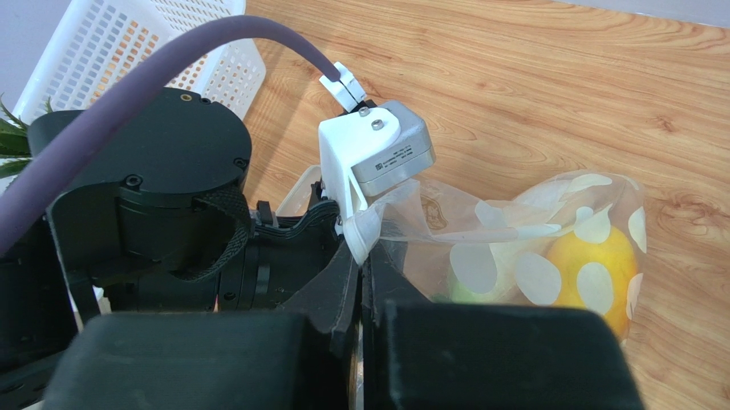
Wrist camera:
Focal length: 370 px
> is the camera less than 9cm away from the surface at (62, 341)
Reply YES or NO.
NO
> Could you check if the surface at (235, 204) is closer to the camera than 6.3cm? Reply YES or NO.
NO
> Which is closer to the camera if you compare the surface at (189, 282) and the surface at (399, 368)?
It's the surface at (399, 368).
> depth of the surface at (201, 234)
Its depth is about 14.2cm.
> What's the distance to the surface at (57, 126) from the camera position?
The surface at (57, 126) sits about 11.3cm away.
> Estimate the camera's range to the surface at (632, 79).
I'd say 30.5cm.
